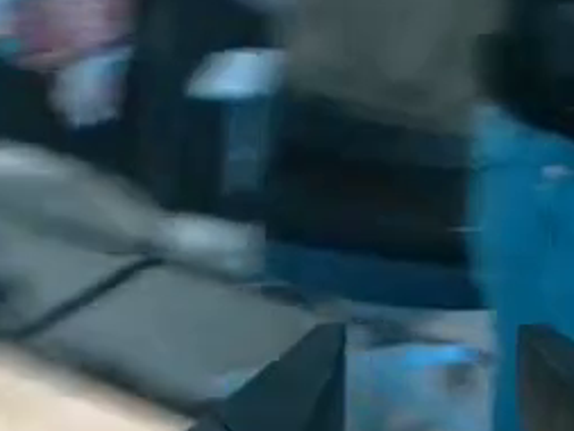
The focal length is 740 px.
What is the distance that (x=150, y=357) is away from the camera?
0.448 m

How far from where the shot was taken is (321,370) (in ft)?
0.281

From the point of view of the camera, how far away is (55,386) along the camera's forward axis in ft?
1.334

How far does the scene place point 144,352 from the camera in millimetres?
449

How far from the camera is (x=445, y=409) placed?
0.406 meters
